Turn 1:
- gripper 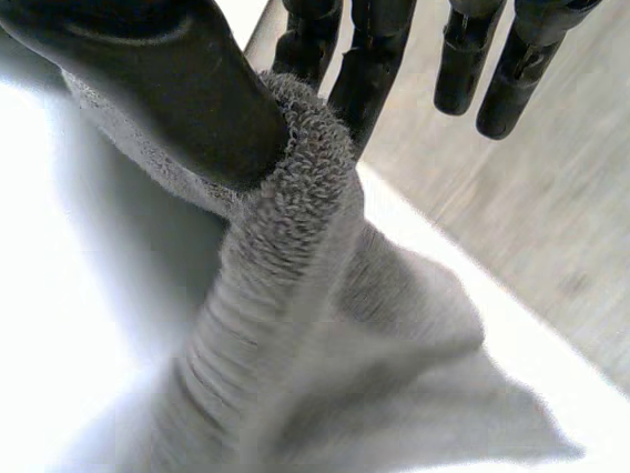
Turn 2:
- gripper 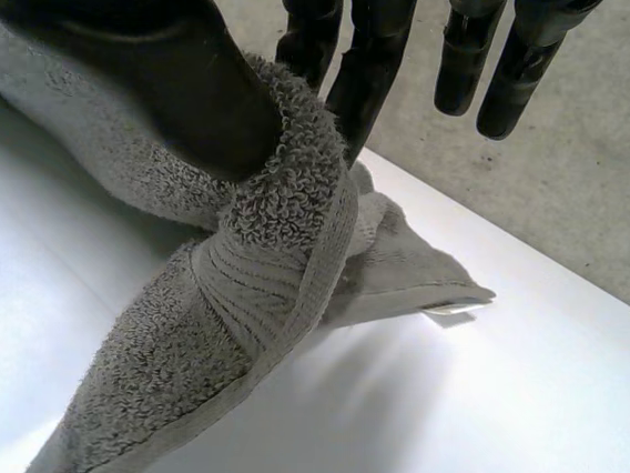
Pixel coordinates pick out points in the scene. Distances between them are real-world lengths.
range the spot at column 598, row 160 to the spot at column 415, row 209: 24 cm
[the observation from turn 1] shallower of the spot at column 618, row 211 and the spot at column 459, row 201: the spot at column 618, row 211
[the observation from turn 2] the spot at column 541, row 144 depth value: 58 cm
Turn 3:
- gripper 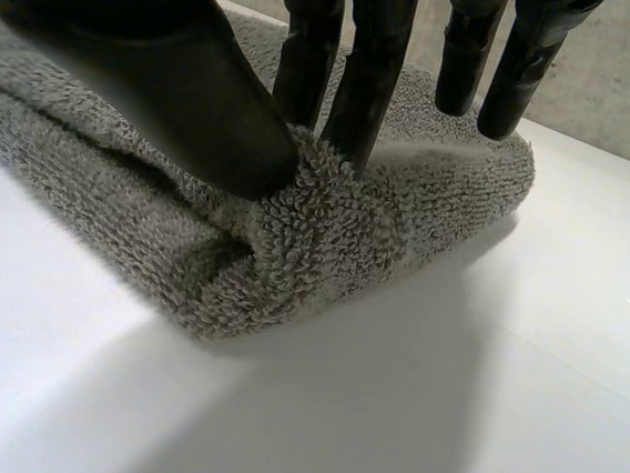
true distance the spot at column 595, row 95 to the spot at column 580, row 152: 10 cm
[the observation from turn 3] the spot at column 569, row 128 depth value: 60 cm
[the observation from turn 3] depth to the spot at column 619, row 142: 57 cm
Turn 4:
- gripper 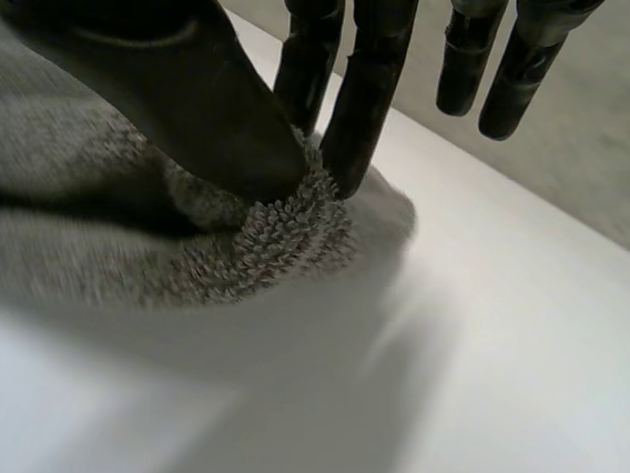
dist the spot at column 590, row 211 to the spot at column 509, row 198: 14 cm
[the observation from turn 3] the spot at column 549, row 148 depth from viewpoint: 51 cm
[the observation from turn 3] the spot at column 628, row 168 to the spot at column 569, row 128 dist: 10 cm
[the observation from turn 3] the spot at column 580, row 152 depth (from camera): 53 cm
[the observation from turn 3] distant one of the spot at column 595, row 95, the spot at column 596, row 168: the spot at column 595, row 95
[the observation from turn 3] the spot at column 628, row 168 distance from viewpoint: 52 cm
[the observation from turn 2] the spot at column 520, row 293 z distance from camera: 47 cm
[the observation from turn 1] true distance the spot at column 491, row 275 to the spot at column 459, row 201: 12 cm
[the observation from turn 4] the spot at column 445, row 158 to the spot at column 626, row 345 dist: 32 cm
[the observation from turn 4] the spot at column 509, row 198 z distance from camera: 56 cm
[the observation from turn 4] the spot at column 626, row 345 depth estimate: 36 cm
